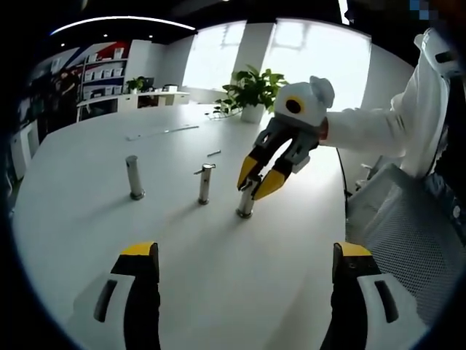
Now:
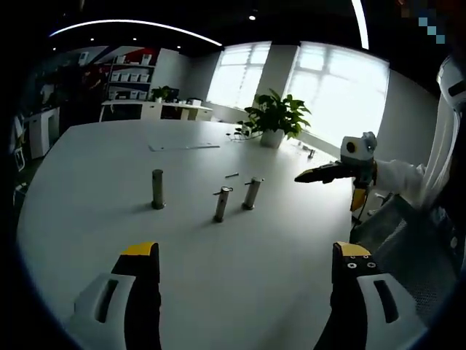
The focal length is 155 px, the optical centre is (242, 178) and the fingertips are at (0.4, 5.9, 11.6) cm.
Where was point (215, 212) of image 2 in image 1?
[199, 194]
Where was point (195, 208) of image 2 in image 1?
[177, 193]
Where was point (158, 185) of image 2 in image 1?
[133, 173]
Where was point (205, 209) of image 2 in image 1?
[188, 193]
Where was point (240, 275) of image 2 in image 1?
[235, 261]
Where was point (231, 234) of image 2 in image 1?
[218, 216]
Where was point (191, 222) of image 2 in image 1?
[174, 209]
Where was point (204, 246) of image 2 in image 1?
[191, 233]
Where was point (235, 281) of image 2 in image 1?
[231, 269]
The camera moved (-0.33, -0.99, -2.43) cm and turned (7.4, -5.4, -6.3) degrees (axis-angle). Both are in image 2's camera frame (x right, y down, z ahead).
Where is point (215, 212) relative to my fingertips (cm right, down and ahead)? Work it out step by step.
In image 1: (199, 194)
Lens distortion: small
With the camera's turn undone = (199, 194) rotated by (-7.4, 5.4, 6.3) degrees = (211, 210)
Parallax in x = 211 - 215 = -4 px, too small to triangulate
Depth ≈ 25.1 cm
Right of the camera ≈ -4.5 cm
Down from the camera ≈ 5.7 cm
From the fingertips = (right, down, depth) - fingertips = (-4.5, 5.7, 25.1) - (0.4, 5.9, 11.6) = (-4.9, -0.2, 13.5) cm
Would closing now pinch that exact spot? no
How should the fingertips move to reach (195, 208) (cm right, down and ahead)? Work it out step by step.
In image 1: (177, 193)
Lens distortion: small
With the camera's turn undone = (177, 193) rotated by (-7.4, 5.4, 6.3) degrees = (190, 206)
Parallax in x = 190 - 195 = -5 px, too small to triangulate
Depth ≈ 26.7 cm
Right of the camera ≈ -8.5 cm
Down from the camera ≈ 5.4 cm
From the fingertips = (right, down, depth) - fingertips = (-8.5, 5.4, 26.7) - (0.4, 5.9, 11.6) = (-8.9, -0.5, 15.1) cm
Would closing now pinch that exact spot? no
